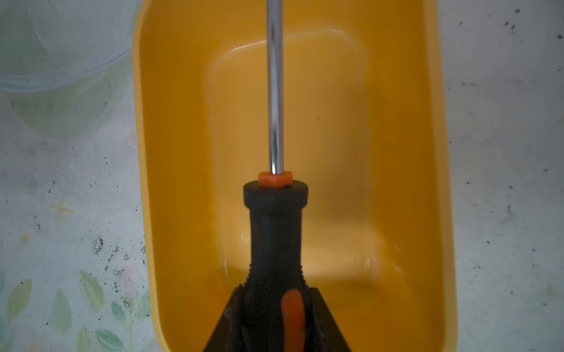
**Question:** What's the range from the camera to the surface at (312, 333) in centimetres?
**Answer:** Somewhere near 7.6 cm.

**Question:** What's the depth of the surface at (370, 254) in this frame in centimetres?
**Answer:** Maybe 15.7 cm.

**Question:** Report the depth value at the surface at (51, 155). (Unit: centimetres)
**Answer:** About 21.6 cm from the camera.

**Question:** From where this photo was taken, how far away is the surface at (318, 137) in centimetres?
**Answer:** About 16.2 cm.

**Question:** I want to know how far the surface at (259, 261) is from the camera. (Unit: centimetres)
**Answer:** Somewhere near 7.4 cm.

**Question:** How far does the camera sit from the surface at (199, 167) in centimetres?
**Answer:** Its depth is about 16.5 cm.

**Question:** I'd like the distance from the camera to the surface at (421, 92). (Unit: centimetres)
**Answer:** Approximately 9.5 cm.

